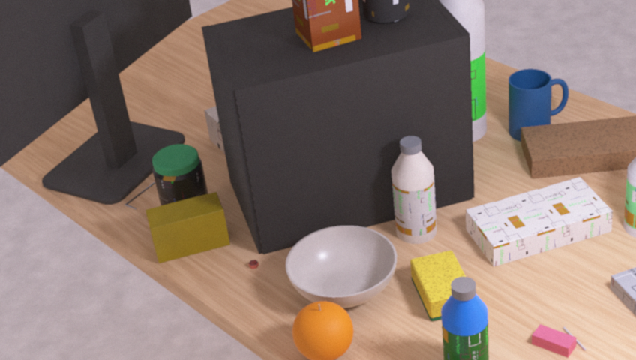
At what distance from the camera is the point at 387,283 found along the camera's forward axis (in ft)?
4.888

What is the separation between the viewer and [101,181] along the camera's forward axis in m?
1.821

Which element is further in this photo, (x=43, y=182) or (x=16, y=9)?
(x=43, y=182)

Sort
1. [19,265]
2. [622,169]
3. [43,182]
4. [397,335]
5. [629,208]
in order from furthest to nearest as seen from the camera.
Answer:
[19,265]
[43,182]
[622,169]
[629,208]
[397,335]

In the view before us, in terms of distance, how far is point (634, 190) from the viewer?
1528 mm

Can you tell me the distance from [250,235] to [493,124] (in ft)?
1.574

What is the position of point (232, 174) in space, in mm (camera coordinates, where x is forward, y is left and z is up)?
(1733, 137, 9)

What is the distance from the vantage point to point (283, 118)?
4.959 feet

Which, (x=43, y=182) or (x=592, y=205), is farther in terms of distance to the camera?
(x=43, y=182)

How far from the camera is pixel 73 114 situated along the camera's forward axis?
6.673 ft

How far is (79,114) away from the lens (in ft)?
6.665

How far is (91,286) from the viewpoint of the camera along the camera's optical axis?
9.359 ft

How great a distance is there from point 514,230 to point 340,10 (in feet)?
1.309

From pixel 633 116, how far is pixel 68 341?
154.3cm

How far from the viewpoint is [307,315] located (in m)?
1.402

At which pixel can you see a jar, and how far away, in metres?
(178, 174), 1.669 metres

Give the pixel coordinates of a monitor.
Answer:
[76,68]

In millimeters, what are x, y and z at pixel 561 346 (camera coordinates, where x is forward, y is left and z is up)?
(1386, -311, -213)

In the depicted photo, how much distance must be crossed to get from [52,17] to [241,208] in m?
0.415
